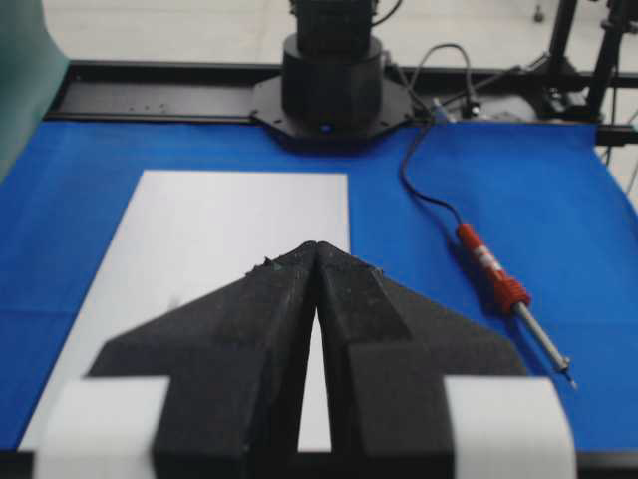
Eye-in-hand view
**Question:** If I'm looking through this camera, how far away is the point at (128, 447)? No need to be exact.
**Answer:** 6 cm

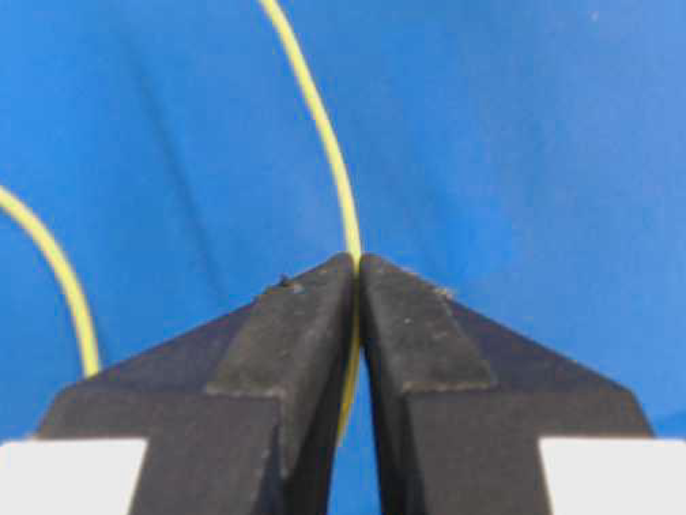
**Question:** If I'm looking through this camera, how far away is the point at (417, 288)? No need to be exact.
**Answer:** 13 cm

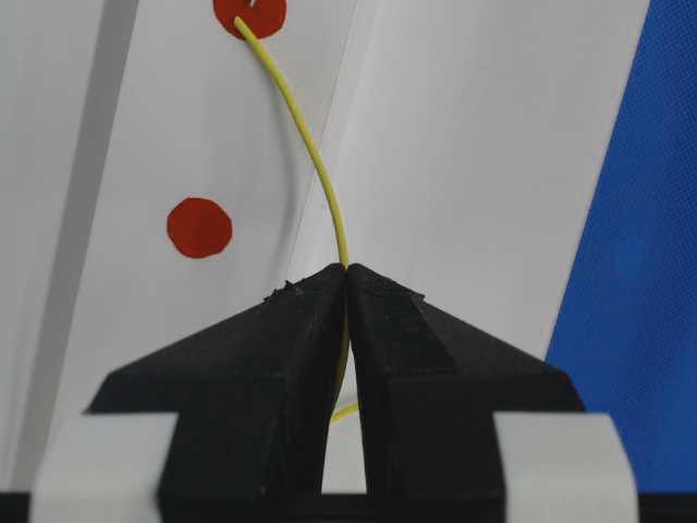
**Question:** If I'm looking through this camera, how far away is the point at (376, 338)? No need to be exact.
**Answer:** 10 cm

